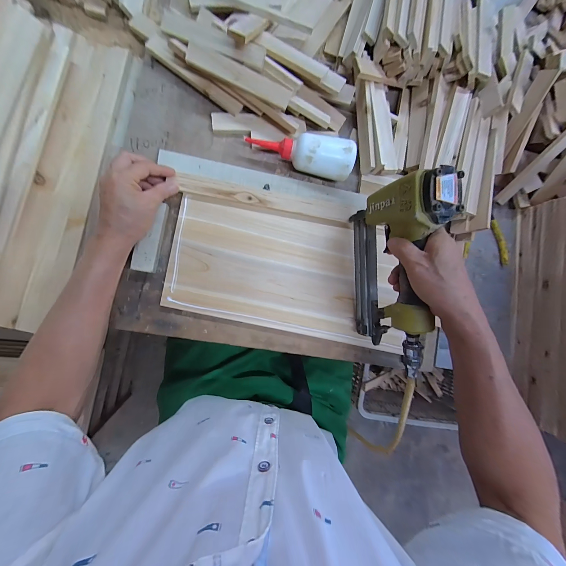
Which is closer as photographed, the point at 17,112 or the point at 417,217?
the point at 417,217

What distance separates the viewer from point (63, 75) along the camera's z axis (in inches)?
14.17

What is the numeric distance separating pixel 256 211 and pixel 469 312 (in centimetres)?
30.9

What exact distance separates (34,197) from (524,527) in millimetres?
681

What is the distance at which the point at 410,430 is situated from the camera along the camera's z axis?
117.9 cm

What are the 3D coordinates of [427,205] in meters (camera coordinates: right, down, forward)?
(0.156, -0.084, 0.261)

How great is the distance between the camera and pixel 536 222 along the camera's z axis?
488 mm

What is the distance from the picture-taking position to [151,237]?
35.6 centimetres

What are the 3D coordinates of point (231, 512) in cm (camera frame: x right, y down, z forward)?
(-4.0, 17.9, 18.9)

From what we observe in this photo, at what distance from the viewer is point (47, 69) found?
346mm

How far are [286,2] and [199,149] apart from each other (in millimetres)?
321

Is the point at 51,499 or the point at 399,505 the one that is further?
the point at 399,505

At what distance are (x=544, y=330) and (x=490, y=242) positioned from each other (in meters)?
0.19

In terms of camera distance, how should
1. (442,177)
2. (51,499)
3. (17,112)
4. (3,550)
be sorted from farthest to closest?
1. (17,112)
2. (442,177)
3. (51,499)
4. (3,550)

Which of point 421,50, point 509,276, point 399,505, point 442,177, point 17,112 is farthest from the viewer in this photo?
point 399,505

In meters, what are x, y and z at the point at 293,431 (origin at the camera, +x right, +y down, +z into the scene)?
(0.012, 0.179, 0.292)

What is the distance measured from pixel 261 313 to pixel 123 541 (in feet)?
0.91

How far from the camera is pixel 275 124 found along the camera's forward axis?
406 millimetres

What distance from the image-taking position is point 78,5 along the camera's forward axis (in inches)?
14.16

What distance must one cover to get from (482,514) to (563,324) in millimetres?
386

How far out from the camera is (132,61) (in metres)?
0.39

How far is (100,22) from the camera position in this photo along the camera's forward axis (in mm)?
378

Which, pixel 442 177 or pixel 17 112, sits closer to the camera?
pixel 442 177
